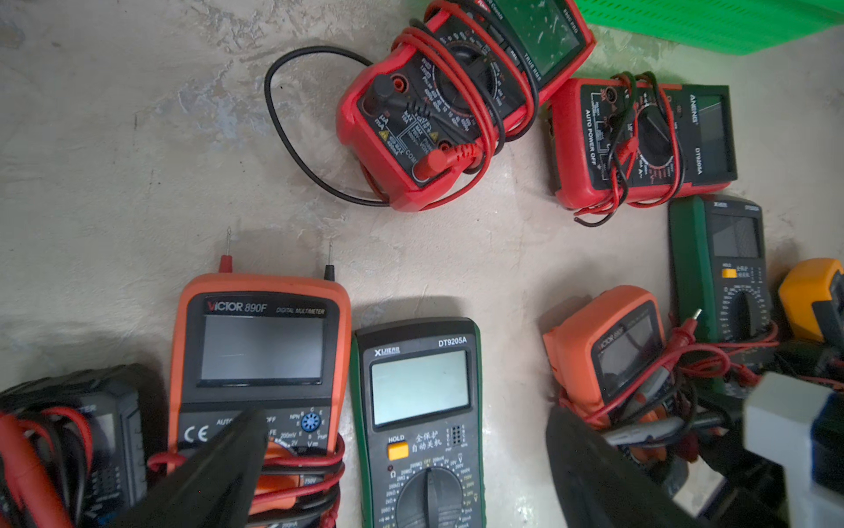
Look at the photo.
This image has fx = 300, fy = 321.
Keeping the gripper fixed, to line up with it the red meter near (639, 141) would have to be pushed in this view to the left.
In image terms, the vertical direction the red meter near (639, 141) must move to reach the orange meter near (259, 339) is down.
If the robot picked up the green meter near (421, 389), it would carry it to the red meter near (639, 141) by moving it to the right in the frame.
